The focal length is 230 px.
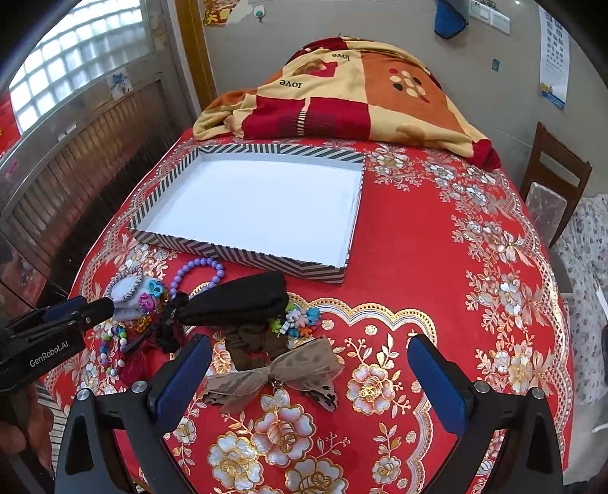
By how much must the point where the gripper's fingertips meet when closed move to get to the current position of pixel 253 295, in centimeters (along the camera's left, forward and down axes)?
(4.7, 7.0, -1.4)

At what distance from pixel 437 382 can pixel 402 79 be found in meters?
0.688

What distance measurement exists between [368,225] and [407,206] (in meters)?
0.080

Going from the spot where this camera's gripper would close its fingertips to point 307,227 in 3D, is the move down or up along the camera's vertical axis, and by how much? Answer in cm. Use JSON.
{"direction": "up", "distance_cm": 9.1}

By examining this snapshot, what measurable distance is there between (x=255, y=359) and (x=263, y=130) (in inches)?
17.48

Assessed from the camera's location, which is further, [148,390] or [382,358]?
[382,358]

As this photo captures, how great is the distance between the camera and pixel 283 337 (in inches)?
8.43

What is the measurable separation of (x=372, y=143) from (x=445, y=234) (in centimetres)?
25.9

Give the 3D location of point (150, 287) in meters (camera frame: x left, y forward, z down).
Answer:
(0.182, 0.230, 0.022)

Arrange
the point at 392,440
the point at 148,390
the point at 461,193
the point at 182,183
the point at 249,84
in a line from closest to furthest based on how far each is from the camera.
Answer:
the point at 148,390
the point at 392,440
the point at 461,193
the point at 182,183
the point at 249,84

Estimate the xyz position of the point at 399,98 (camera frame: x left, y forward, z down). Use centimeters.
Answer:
(-22.0, 40.9, -39.9)

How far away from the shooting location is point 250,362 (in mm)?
195

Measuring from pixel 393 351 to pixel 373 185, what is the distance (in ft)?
0.838

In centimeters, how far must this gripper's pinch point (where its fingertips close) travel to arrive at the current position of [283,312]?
7.6

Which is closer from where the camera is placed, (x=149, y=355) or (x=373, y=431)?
(x=373, y=431)

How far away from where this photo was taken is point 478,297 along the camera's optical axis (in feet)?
0.764

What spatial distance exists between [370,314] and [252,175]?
0.294 m

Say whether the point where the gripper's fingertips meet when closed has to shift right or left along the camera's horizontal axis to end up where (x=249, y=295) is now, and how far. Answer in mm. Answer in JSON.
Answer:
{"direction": "left", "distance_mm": 50}

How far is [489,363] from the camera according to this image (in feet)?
0.617

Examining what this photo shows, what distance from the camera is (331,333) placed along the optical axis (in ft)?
0.740

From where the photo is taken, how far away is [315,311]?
0.225m

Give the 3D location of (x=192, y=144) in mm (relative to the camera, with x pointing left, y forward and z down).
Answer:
(288, 483, -315)

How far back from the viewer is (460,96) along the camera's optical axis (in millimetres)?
523

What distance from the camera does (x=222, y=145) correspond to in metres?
0.383

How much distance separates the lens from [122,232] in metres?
0.330

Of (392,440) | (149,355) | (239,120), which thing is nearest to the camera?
(392,440)
